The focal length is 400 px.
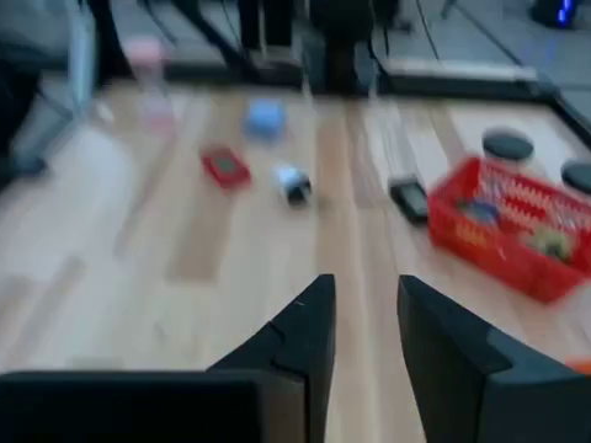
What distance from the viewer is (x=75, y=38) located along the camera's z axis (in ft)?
1.919

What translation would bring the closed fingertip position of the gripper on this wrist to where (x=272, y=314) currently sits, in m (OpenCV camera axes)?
(-0.038, 0.057, 0.224)

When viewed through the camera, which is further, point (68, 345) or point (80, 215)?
point (80, 215)

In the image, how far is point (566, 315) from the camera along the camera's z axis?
33.2 centimetres

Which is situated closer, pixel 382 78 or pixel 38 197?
pixel 38 197

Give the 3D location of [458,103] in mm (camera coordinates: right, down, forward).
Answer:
(272, -196, 644)

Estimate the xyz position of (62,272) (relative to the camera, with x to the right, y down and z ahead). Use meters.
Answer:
(-0.200, 0.044, 0.361)

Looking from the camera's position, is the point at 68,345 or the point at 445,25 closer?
the point at 68,345

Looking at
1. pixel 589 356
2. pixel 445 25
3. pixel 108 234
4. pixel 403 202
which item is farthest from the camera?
pixel 445 25

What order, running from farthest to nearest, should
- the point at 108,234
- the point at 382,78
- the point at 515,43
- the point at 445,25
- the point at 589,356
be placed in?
the point at 445,25, the point at 515,43, the point at 382,78, the point at 108,234, the point at 589,356

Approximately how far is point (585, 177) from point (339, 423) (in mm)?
277

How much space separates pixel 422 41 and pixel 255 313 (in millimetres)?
3696

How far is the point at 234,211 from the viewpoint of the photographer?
42.8 cm

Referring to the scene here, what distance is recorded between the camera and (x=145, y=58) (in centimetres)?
50.1

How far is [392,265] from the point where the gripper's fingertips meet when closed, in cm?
27.7

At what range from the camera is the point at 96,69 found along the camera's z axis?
0.625m

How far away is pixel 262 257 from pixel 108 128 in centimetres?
31.2

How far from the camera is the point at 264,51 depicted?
0.754 meters

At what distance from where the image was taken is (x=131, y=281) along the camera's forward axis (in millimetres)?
355

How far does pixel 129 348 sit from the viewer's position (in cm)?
30.7

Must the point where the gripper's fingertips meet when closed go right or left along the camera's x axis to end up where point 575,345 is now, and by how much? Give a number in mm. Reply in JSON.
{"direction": "right", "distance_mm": 212}

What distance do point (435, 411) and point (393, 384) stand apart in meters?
0.231

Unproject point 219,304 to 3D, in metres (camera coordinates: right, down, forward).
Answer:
(-0.062, 0.069, 0.338)

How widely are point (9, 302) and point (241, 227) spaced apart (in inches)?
7.80

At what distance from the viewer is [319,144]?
1.745ft

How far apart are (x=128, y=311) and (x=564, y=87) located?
3571mm

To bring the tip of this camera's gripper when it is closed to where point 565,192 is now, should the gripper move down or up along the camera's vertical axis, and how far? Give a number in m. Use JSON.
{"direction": "up", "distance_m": 0.044}
